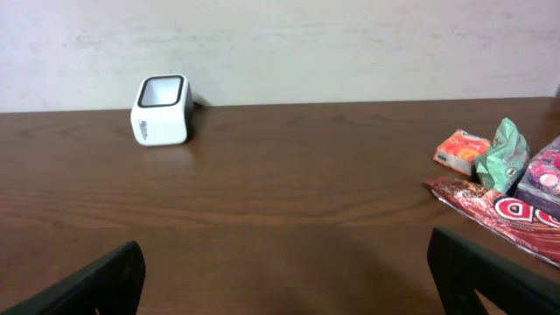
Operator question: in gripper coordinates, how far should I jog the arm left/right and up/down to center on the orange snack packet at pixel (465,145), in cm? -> Right: 26.0 cm and down: 7.8 cm
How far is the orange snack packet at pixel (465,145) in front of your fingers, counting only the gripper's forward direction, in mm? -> 292 mm
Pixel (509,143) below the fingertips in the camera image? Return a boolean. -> False
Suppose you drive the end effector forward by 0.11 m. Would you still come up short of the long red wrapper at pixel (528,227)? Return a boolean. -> True
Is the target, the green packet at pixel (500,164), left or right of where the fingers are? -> Right
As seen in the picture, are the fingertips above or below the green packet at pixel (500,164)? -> Below
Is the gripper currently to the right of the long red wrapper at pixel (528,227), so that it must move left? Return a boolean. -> False
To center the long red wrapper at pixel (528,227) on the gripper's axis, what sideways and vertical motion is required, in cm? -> Right: 25.1 cm and down: 11.1 cm
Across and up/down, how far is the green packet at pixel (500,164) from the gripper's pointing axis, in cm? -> Right: 26.1 cm and down: 7.5 cm
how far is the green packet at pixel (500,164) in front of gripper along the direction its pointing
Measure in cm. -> 22.6 cm
